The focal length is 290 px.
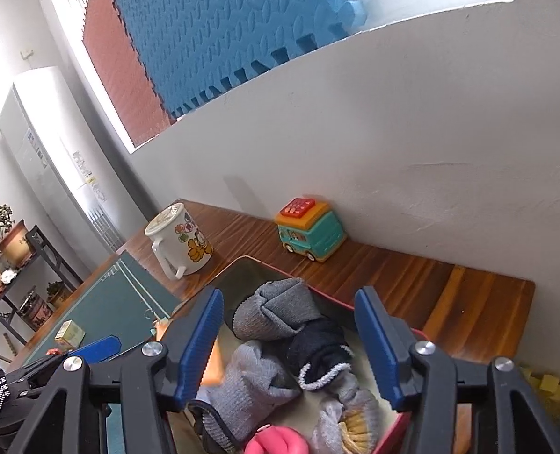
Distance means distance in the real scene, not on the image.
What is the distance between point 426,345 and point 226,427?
0.172 metres

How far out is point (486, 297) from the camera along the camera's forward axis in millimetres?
199

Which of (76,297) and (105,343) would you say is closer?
(105,343)

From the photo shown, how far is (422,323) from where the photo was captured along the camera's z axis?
218 millimetres

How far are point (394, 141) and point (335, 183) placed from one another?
0.103 meters

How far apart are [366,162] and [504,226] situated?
0.138m

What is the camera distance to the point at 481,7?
9.3 cm

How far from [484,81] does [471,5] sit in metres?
0.049

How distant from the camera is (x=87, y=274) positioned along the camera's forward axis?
161.2 centimetres

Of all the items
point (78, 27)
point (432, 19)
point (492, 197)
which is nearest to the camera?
point (432, 19)

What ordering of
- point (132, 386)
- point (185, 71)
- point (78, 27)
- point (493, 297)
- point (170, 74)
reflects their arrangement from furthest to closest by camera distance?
1. point (78, 27)
2. point (170, 74)
3. point (185, 71)
4. point (493, 297)
5. point (132, 386)

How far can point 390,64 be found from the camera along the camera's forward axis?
168 mm

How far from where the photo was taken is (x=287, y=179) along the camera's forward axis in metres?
0.376

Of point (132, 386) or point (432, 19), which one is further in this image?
point (432, 19)

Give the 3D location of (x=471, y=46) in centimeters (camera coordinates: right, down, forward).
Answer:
(11.3, -10.6, 11.6)

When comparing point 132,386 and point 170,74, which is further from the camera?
point 170,74

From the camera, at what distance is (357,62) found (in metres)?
0.186

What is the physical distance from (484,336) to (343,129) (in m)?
0.219

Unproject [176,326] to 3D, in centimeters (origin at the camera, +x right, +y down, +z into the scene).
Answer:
(-3.6, 3.4, 9.0)

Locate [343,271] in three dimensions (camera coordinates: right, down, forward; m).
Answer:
(0.072, 0.051, 0.320)

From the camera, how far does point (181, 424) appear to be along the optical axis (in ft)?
0.705

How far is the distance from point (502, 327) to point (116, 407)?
445 millimetres

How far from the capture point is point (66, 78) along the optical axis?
1108 mm
